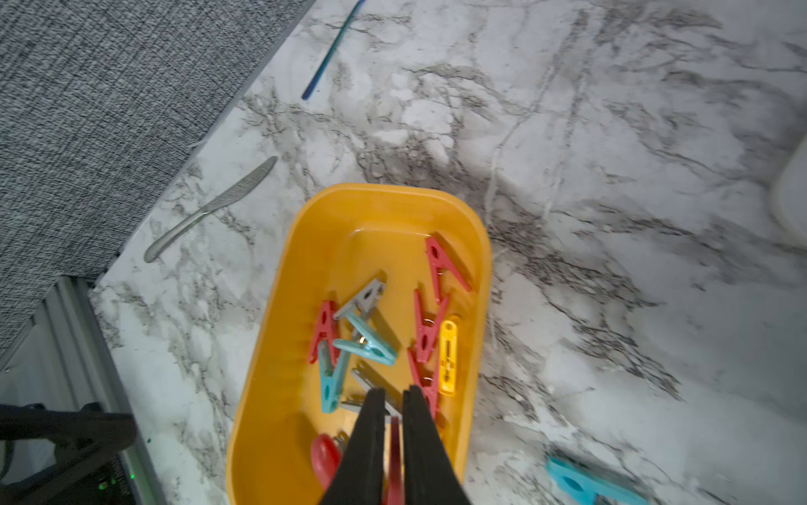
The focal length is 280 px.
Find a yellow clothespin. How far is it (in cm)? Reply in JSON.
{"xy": [449, 325], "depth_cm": 21.9}
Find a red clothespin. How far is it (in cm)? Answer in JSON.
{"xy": [435, 253], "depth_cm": 25.3}
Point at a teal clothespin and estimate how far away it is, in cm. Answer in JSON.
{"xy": [374, 349], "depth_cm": 24.3}
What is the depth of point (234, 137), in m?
0.389
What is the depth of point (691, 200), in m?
0.210
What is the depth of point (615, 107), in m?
0.243
